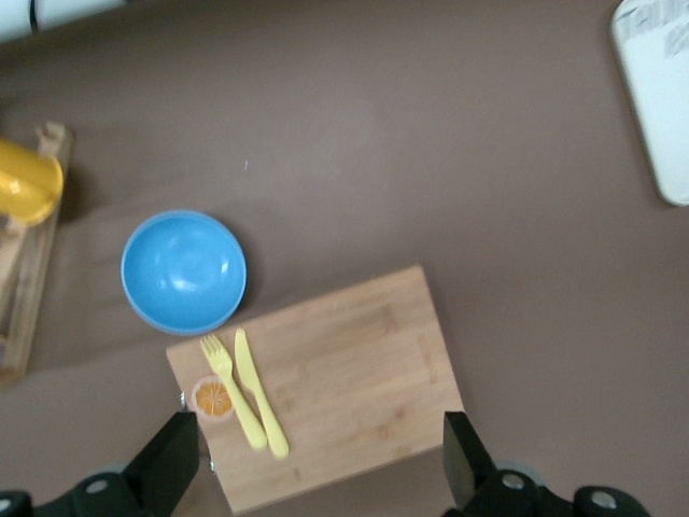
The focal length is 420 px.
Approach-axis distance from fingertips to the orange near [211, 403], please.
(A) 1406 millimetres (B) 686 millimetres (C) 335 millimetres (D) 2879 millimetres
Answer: (C)
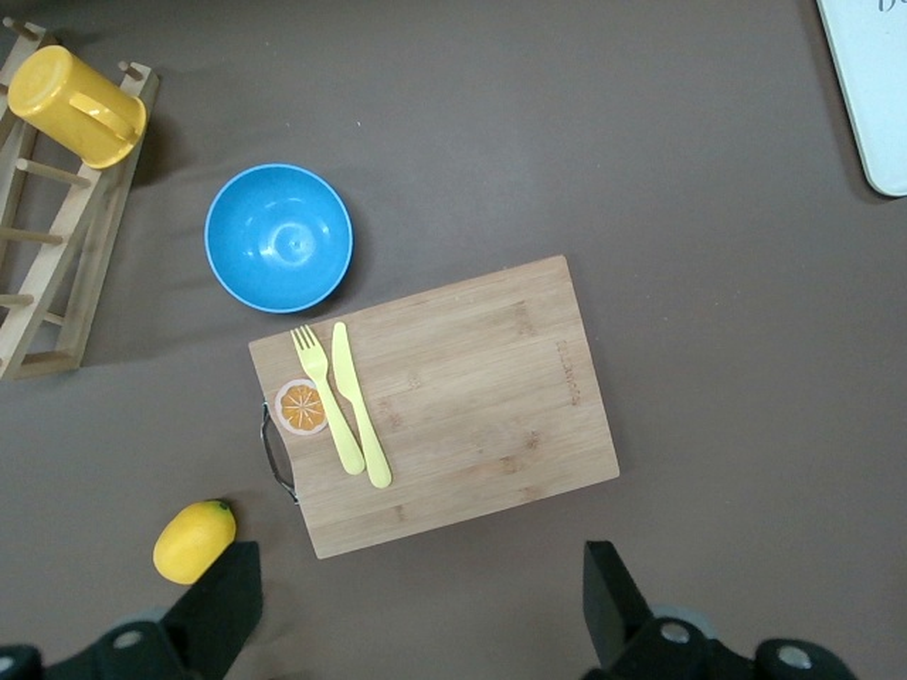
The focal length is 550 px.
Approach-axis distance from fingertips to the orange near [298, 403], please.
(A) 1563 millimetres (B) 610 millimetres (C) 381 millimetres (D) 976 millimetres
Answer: (C)
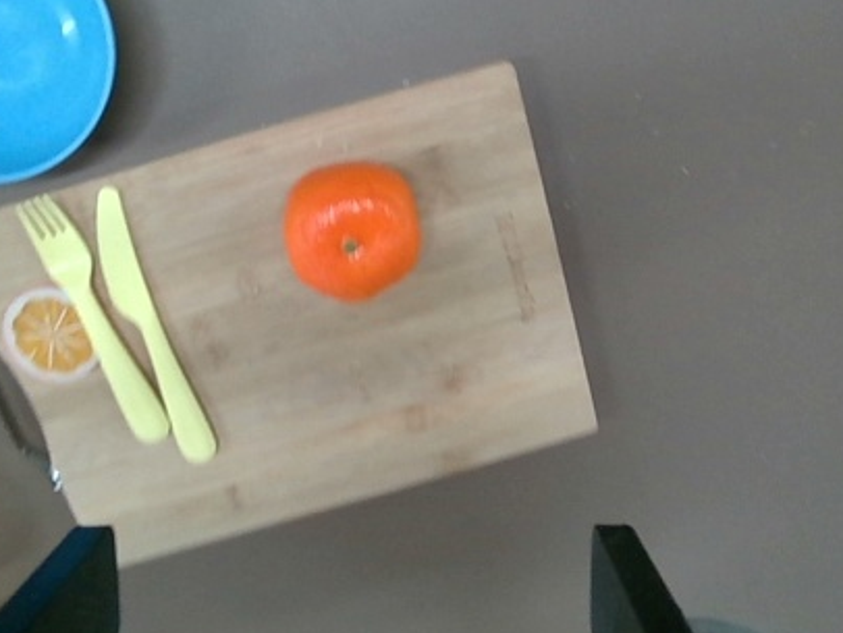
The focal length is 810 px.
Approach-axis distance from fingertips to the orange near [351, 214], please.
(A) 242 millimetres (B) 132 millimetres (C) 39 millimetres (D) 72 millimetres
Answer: (A)
